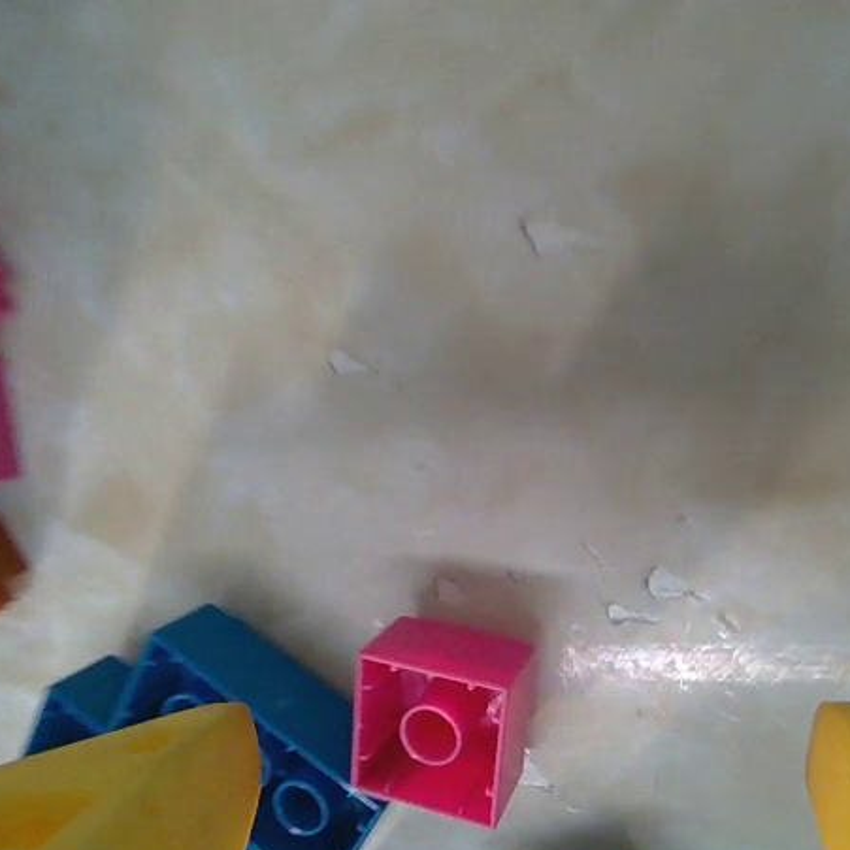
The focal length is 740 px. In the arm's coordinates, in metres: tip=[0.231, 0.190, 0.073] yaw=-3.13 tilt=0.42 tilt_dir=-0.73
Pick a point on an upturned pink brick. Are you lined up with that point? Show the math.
Upturned pink brick: at (440, 717)
Going straight down, the gripper lands at: (628, 582)
Gap right in the image ≈ -0.035 m
Gap up in the image ≈ -0.028 m
Image right, in the arm's axes = (cos(yaw), sin(yaw)) = (cos(-3.13), sin(-3.13)) = (-1.000, -0.012)
Image up, in the arm's axes = (-sin(yaw), cos(yaw)) = (0.012, -1.000)
Move = gap right × image right + gap up × image up = -0.035 × (-1.000, -0.012) + (-0.028) × (0.012, -1.000) = (0.035, 0.028) m
New position = tip + move = (0.231, 0.190) + (0.035, 0.028) = (0.266, 0.218) m
Length of the move = √(0.035² + 0.028²) = 0.045 m
Lined up (within 0.02 m)? 0.045 ≥ 0.02, so no
